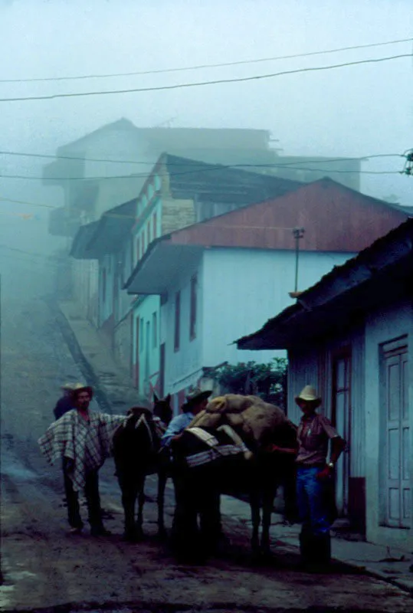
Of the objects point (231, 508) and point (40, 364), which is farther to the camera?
point (40, 364)

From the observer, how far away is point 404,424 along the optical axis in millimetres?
12859

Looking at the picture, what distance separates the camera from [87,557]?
10.4m

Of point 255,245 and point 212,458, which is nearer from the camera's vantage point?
point 212,458

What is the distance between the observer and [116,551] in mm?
10930

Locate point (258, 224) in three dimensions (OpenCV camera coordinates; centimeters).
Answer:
(143, -227, 2964)

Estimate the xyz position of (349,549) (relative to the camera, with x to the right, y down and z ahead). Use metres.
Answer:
(1.71, 2.89, 12.83)

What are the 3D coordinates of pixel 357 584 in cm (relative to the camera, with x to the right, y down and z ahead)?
(127, 233, 904)

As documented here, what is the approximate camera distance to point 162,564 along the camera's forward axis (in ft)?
32.3

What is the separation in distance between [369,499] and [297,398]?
12.1 feet

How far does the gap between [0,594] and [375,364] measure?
698cm

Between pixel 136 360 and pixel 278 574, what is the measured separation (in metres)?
33.6

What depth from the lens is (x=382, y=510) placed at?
533 inches

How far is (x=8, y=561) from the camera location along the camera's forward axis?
1024 centimetres

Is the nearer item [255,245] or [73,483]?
[73,483]

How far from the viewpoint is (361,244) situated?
30391 mm

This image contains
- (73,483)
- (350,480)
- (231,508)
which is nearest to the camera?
(73,483)

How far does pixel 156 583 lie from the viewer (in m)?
8.70

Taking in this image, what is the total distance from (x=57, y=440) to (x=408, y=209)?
21823 mm

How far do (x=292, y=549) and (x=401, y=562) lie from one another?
53.4 inches

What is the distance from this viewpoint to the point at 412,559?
11.6m

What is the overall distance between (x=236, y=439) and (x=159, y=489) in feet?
8.58

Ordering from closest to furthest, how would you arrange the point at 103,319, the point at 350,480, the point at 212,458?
the point at 212,458 → the point at 350,480 → the point at 103,319
